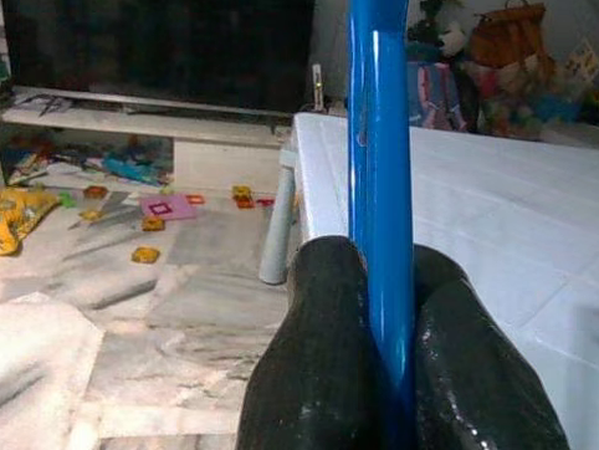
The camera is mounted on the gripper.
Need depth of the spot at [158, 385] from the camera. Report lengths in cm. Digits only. 120
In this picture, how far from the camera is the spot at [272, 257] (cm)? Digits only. 160
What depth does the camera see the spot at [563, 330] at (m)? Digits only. 0.33
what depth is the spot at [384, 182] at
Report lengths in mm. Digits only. 80
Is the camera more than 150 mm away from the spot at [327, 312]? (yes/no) No.
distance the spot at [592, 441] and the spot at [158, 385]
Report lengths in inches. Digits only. 43
